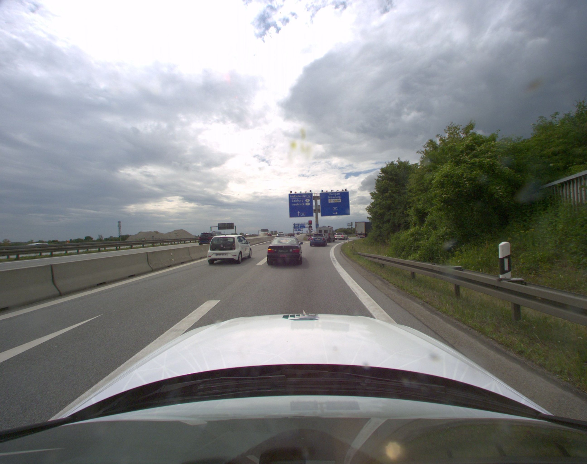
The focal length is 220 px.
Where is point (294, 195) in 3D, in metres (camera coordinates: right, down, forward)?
(-0.78, -8.27, 52.16)

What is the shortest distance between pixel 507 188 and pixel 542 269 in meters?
4.14

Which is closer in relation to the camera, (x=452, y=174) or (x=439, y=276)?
(x=439, y=276)

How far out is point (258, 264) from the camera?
10.2 metres

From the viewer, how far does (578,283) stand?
4552mm

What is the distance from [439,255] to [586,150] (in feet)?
21.0

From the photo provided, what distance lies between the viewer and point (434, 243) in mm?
10321

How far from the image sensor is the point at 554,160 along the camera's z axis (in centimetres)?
928

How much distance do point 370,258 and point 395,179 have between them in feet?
50.9

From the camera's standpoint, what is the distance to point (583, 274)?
4.87 metres

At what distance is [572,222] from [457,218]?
18.5ft

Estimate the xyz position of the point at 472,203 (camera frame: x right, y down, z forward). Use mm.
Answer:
(7425, -1138, 9316)

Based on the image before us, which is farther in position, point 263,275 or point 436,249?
point 436,249

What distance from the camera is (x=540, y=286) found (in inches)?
209

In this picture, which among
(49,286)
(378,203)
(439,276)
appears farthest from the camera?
(378,203)

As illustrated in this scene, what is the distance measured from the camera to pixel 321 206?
52.2 meters

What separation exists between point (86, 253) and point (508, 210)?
97.2 feet

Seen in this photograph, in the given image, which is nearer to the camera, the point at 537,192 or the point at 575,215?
the point at 575,215

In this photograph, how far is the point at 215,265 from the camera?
35.0ft

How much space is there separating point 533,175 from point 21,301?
56.2 feet

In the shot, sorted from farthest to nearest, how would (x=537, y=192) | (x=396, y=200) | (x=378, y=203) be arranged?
(x=378, y=203) → (x=396, y=200) → (x=537, y=192)

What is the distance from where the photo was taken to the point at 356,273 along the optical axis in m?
8.12

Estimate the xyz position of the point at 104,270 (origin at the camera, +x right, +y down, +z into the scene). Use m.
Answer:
(-6.30, 1.28, 7.19)
